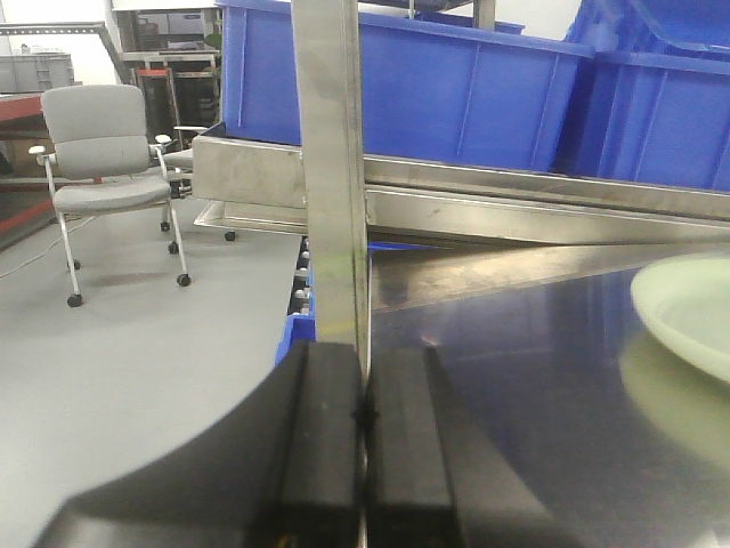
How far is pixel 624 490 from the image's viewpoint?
0.282 meters

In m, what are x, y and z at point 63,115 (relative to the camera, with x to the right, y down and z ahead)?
(-1.261, -0.584, 2.488)

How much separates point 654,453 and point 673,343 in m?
0.095

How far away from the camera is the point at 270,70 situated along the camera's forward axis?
0.682 m

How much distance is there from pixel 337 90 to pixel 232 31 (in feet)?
0.682

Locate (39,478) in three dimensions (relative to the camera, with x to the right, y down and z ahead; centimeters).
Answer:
(-79.7, 58.7, 145.1)

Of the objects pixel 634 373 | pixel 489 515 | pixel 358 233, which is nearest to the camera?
pixel 489 515

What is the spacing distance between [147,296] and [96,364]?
0.556m

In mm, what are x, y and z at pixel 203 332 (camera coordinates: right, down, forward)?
(-560, 316, 2137)

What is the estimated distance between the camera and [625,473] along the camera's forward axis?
28.6 centimetres

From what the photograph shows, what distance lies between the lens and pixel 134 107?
256.6 cm

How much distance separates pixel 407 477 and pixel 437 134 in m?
0.683

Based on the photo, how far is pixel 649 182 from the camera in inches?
26.82

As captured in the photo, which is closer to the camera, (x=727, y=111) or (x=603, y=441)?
(x=603, y=441)

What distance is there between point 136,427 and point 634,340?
60.17 inches

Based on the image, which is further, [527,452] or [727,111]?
[727,111]

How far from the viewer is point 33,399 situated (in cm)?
175.9

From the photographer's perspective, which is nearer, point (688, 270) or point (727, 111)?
point (688, 270)

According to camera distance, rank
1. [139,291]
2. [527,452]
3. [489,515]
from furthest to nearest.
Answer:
[139,291], [527,452], [489,515]

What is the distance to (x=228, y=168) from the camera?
2.053 feet

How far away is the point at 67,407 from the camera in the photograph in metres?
1.717

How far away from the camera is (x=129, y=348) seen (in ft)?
6.658

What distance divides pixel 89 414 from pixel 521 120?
152.7cm
